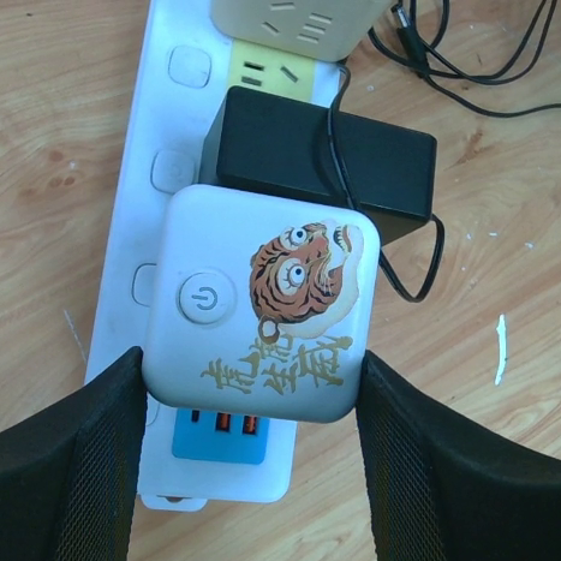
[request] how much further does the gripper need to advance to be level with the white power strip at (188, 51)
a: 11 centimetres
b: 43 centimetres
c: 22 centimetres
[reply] a
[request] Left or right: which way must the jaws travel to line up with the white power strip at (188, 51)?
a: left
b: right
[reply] a
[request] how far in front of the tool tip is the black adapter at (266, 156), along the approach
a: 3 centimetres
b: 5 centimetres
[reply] b
